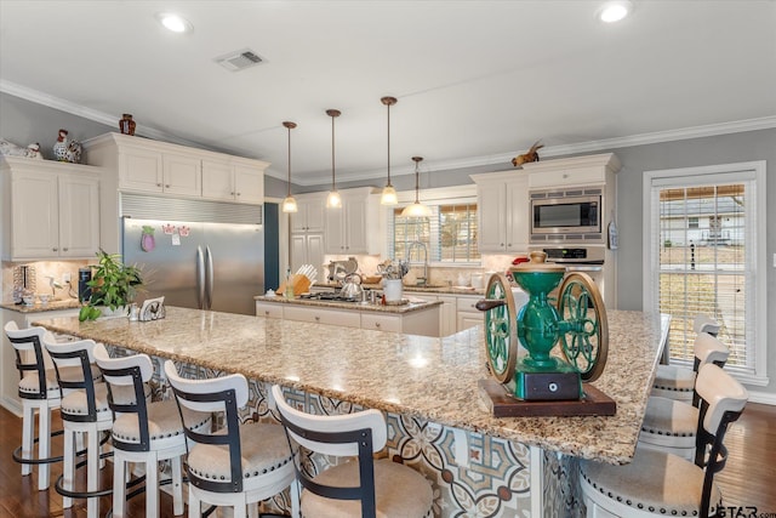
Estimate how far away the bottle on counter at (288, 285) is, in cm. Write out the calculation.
Endpoints: (287, 268), (290, 299)
Actual size ~ 32.5 cm
Apparent size = sqrt((290 - 287)**2 + (299 - 268)**2) = 31 px
Focal length ~ 430 px
Distance from the camera = focal length * actual size / apparent size = 430 * 32.5 / 31 = 450.8 cm
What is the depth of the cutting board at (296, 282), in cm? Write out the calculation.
Endpoints: (277, 290), (309, 290)
Actual size ~ 35.4 cm
Apparent size = 309 - 277 = 32 px
Distance from the camera = focal length * actual size / apparent size = 430 * 35.4 / 32 = 475.7 cm
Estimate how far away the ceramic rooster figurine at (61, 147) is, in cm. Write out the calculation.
Endpoints: (63, 128), (59, 161)
Actual size ~ 32.1 cm
Apparent size = sqrt((63 - 59)**2 + (161 - 128)**2) = 33 px
Distance from the camera = focal length * actual size / apparent size = 430 * 32.1 / 33 = 418.3 cm
